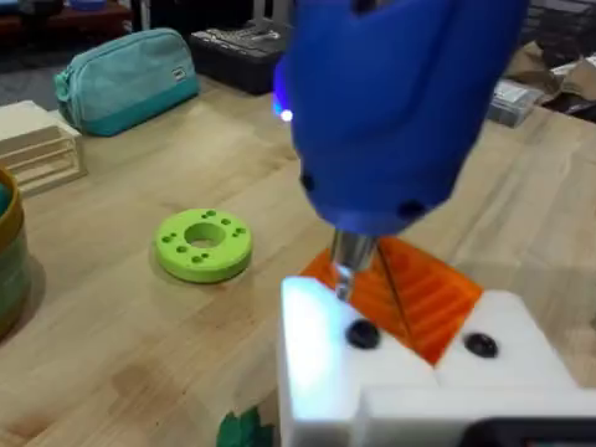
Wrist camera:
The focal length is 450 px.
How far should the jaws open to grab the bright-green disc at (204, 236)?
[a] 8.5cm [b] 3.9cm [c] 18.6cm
[a] 8.5cm

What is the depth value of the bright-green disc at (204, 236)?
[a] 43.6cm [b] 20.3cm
[a] 43.6cm

